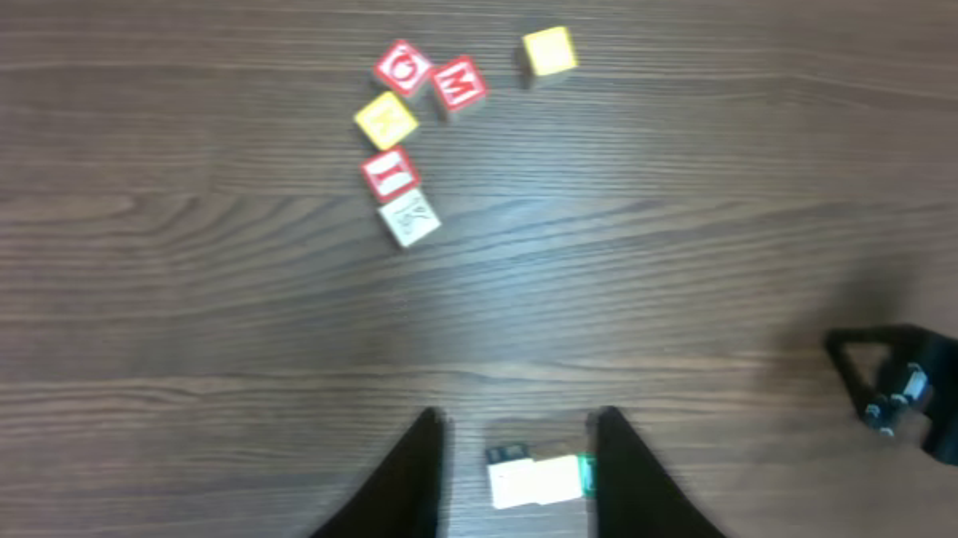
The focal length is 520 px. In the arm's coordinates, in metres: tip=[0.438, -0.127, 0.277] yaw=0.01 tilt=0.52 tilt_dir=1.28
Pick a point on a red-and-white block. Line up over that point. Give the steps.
Red-and-white block: pixel (388, 170)
Where the gripper would land: (446, 311)
Offset right in the picture ≈ -0.040 m
Offset up in the picture ≈ 0.095 m
Picture right, in the arm's axes = (cos(yaw), sin(yaw)) = (cos(0.01), sin(0.01)) = (1.000, 0.010)
Picture up, in the arm's axes = (-sin(yaw), cos(yaw)) = (-0.010, 1.000)
Move = offset right · picture right + offset up · picture up = -0.040 · (1.000, 0.010) + 0.095 · (-0.010, 1.000) = (-0.041, 0.095) m
New position = tip + move = (0.438, -0.127) + (-0.041, 0.095) = (0.397, -0.032) m
Distance to move = √((-0.041)² + 0.095²) = 0.103 m
Lined up before the move (within 0.02 m)? 0.103 ≥ 0.02, so no
